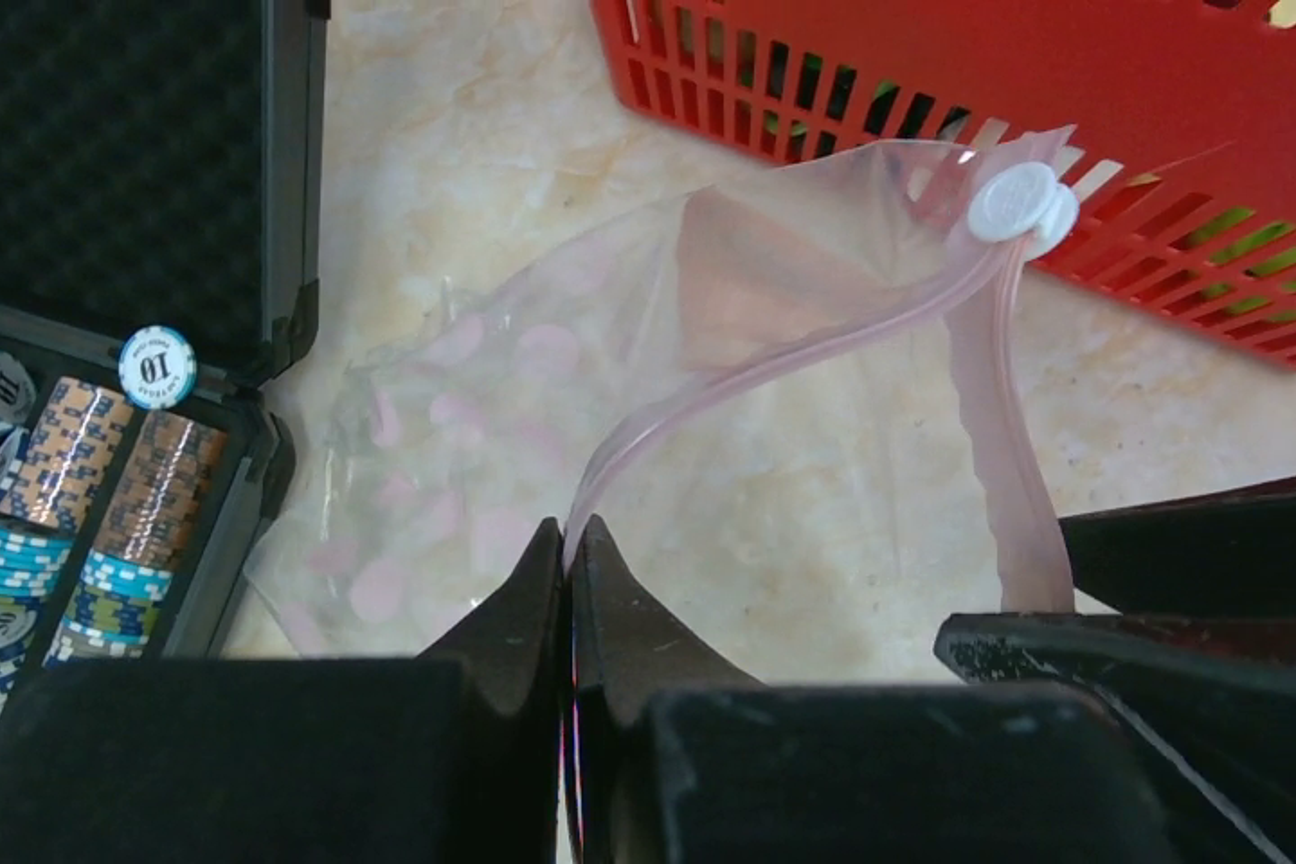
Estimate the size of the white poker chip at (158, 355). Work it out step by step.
Real span ≈ 3.9 cm
Edge pixels: (158, 326), (158, 407)
Span in pixels = 407 - 326 = 81 px
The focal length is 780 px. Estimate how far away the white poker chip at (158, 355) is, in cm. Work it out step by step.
Distance from the camera = focal length * real span / span in pixels = 780 * 3.9 / 81 = 37.6 cm
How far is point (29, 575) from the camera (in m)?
0.347
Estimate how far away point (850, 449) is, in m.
0.390
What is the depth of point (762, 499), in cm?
38.8
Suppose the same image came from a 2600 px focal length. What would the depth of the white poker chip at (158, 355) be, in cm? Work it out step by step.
Distance from the camera = focal length * real span / span in pixels = 2600 * 3.9 / 81 = 125.2 cm
